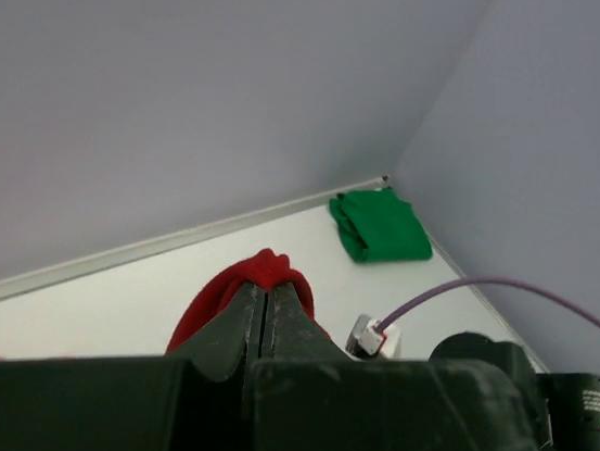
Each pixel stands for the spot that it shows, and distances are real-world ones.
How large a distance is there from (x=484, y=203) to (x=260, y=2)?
637 mm

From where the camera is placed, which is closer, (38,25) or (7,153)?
(38,25)

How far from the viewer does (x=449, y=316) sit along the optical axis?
867 mm

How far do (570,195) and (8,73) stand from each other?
2.862 ft

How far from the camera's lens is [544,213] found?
0.822 m

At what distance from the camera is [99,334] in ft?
2.088

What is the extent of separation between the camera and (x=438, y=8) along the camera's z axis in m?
0.721

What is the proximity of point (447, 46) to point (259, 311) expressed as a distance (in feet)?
2.801

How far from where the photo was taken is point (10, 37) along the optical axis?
1.344ft

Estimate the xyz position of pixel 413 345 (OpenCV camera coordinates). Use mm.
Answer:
(212, 223, 795)

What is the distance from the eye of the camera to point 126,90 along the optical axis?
0.524 m

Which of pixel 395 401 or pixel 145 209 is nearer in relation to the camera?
pixel 395 401

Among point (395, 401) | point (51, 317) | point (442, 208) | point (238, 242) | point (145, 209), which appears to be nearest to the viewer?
point (395, 401)

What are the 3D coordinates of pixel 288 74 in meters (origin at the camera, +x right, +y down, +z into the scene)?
(-0.019, -0.231, 0.652)

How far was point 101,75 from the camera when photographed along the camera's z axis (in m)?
0.490

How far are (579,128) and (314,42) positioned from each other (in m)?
0.484

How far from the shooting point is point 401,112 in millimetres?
912

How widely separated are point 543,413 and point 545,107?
608mm

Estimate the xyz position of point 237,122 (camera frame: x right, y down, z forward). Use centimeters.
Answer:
(-10.0, -16.3, 67.2)

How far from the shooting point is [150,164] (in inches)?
25.27

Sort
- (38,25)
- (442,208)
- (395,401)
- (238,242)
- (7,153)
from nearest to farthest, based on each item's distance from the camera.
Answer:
1. (395,401)
2. (38,25)
3. (7,153)
4. (238,242)
5. (442,208)

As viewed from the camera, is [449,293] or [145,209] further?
[449,293]

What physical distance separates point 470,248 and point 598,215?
0.272 meters
